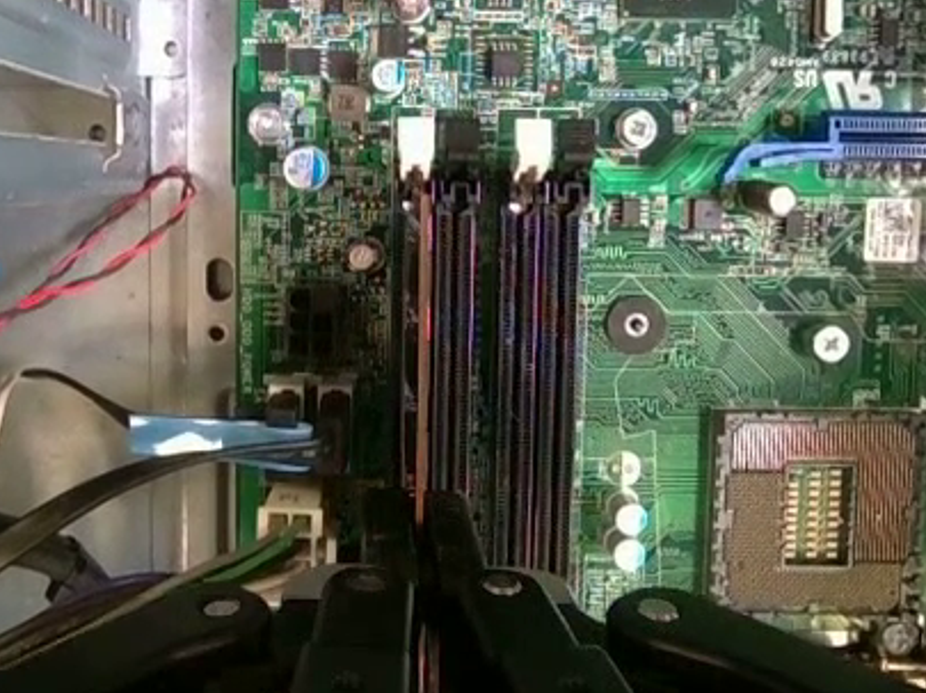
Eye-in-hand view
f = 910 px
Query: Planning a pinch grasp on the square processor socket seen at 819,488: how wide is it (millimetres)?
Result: 42 millimetres
